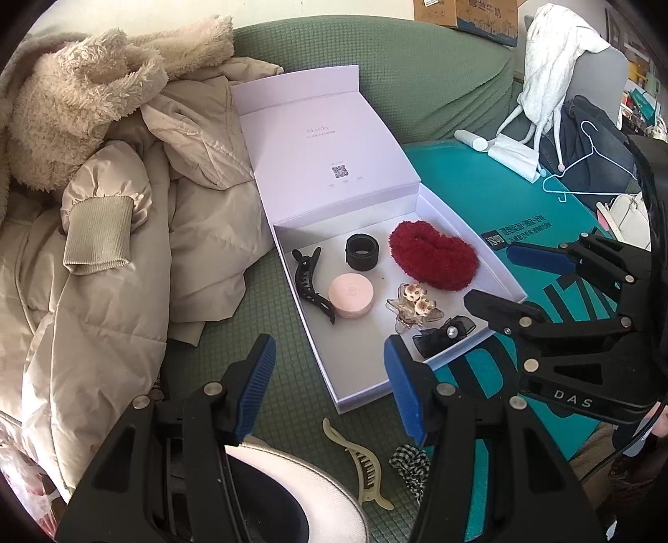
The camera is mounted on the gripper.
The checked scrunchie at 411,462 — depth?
19.5 centimetres

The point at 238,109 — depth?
40.0 centimetres

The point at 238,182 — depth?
35.7 centimetres

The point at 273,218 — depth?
36.1 centimetres

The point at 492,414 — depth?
6.2 centimetres

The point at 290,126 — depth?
40.8 centimetres

